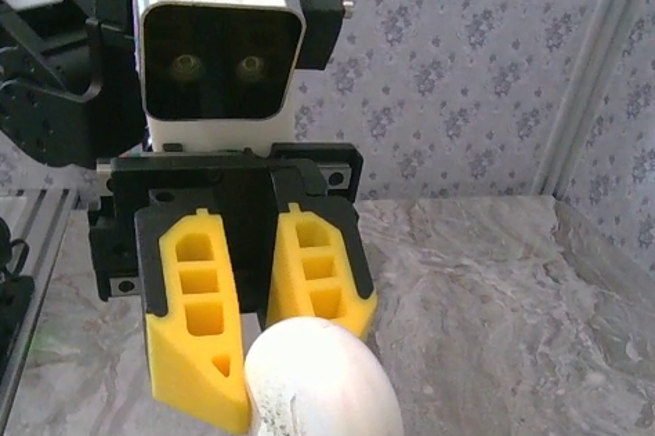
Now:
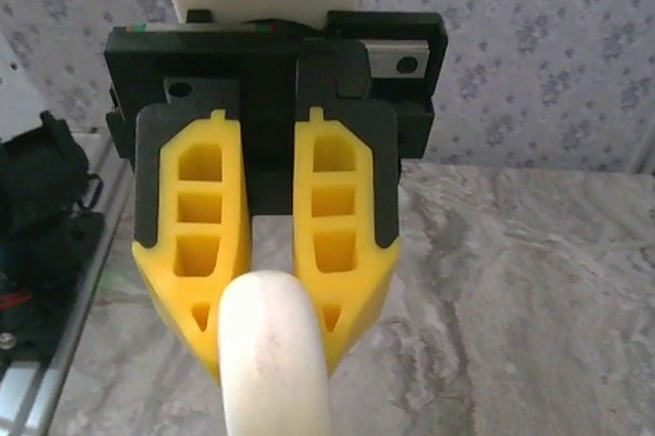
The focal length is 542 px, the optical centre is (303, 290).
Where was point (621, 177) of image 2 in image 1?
[524, 199]
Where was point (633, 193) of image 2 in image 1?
[536, 214]
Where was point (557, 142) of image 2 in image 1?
[465, 171]
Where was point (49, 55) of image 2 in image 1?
out of view
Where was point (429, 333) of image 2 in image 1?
hidden
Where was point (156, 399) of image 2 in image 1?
out of view
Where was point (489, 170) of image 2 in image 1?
[405, 202]
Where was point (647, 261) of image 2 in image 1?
[549, 276]
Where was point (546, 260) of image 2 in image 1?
[459, 283]
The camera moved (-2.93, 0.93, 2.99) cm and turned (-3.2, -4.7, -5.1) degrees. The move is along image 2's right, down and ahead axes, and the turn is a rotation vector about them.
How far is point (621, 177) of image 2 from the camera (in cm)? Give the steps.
Match in image 1: (524, 199)
Lens distortion: small
With the camera's turn undone = (524, 199) rotated by (3.2, 4.7, 5.1) degrees = (589, 187)
Shift in x = 589 − 621 = -32 px
Pixels from centre = 589 − 303 = 286 px
Depth = (focal length × move right − pixels from centre × move ahead) / shift = (542 × (-2.93) − 286 × 2.99) / (-32) = (-1588.06 − 855.14) / (-32) = -2443.2 / (-32) = 76.3 cm
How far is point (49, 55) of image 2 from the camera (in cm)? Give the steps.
Match in image 1: out of view, so can't triangulate
Depth ≈ 66.5 cm
